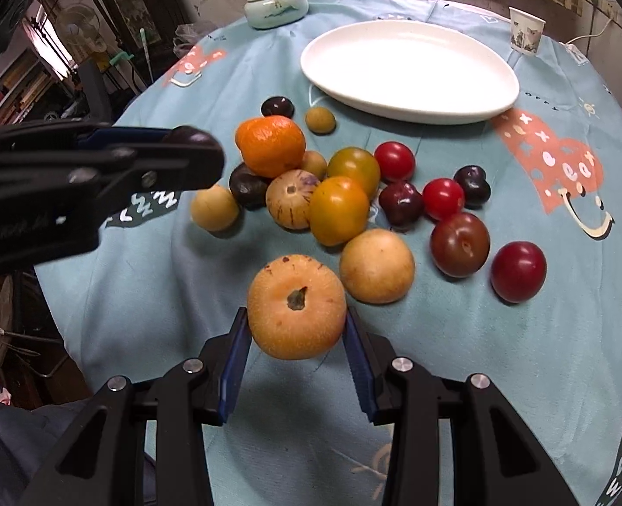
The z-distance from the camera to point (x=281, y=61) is 31.0 centimeters.
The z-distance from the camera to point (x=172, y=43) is 103.9 centimeters.
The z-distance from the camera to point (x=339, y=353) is 15.3 centimeters.
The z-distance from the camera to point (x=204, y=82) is 33.3 centimeters.
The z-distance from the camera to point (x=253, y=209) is 20.7 centimeters.
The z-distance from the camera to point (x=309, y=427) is 13.3 centimeters.
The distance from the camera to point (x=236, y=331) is 9.5 centimeters.
